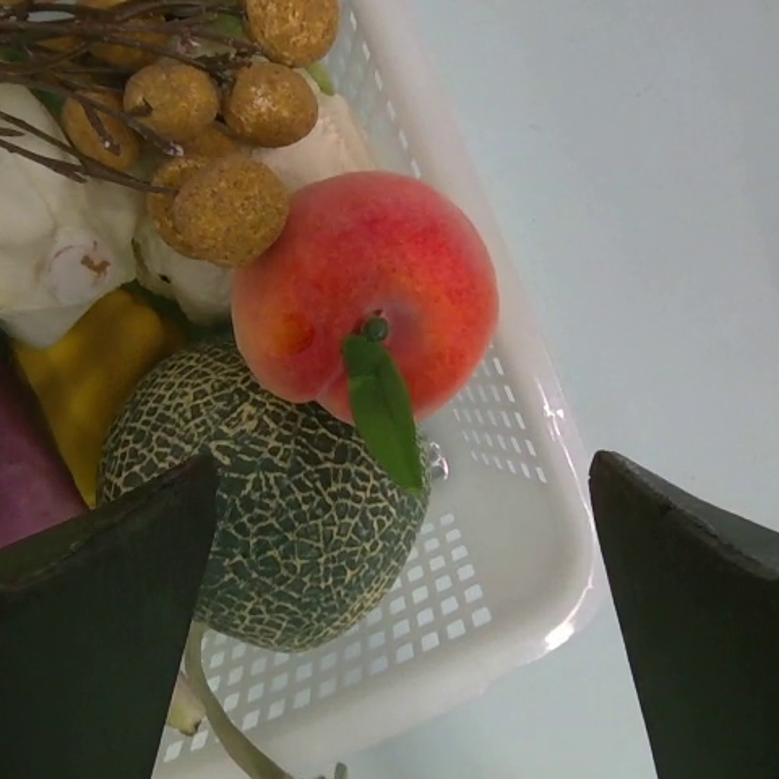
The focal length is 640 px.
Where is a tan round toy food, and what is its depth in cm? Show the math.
Location: (270, 109)
Edge pixels: (232, 86), (312, 126)
Size in the image = √((312 - 232)² + (126 - 86)²) = 89 px
Real size ≈ 2.3 cm
Distance from the camera = focal length · real size / size in the image = 640 · 2.3 / 89 = 16.5 cm
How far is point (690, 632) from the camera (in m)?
0.098
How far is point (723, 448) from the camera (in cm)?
31.7
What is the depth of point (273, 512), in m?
0.185
